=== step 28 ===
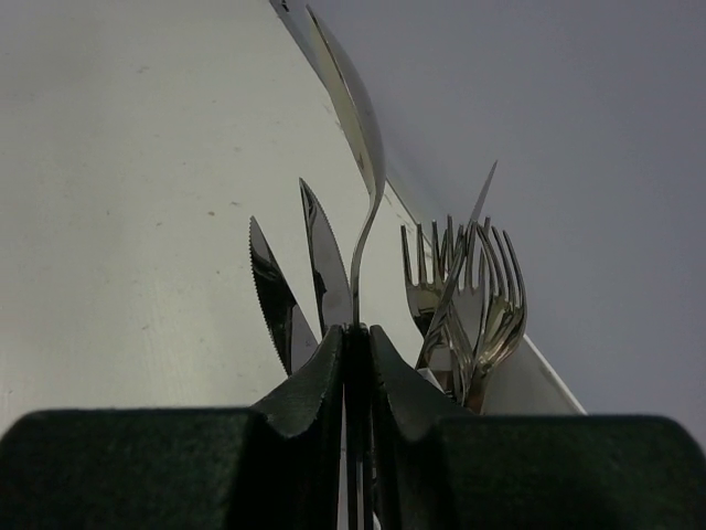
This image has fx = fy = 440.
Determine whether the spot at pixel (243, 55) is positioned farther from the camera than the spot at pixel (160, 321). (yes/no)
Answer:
yes
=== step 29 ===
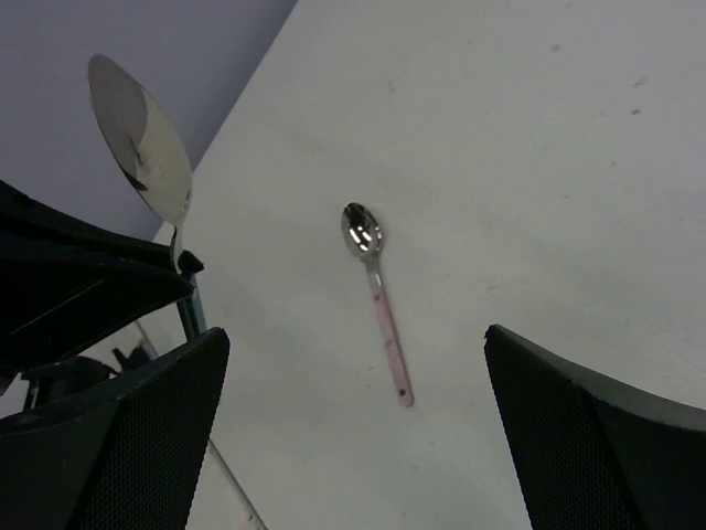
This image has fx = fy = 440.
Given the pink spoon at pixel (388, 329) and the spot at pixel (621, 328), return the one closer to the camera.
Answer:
the spot at pixel (621, 328)
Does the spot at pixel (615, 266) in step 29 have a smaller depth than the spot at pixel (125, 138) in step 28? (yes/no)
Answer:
yes
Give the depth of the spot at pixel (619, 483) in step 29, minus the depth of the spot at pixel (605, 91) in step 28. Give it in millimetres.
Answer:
-248 millimeters
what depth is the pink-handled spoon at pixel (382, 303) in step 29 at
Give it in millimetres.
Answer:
424 millimeters
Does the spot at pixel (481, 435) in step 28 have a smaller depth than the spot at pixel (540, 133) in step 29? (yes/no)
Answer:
yes
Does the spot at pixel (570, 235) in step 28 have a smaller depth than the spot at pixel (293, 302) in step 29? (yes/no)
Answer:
yes
